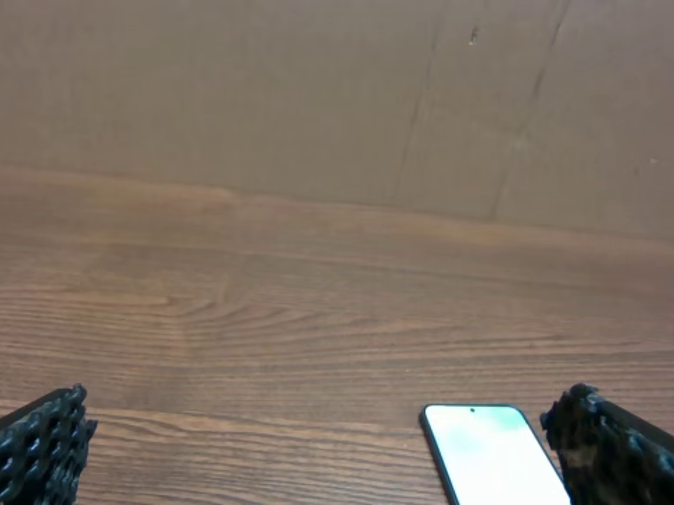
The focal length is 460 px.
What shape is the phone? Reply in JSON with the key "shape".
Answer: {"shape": "rectangle with rounded corners"}
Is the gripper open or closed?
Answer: The gripper is open.
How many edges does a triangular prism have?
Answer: Nine edges
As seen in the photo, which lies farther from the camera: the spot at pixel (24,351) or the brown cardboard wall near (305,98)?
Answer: The brown cardboard wall near (305,98).
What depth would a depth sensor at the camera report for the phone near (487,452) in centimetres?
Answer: 30.0 cm.
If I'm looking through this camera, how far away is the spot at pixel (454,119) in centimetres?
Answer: 59.6 cm.
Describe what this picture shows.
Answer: A phone with a bright screen lies on a brown wood-grain surface in front of a plain brown panel, with two black textured gripper fingers at the lower corners.
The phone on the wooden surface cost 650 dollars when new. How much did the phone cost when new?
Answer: 650 dollars
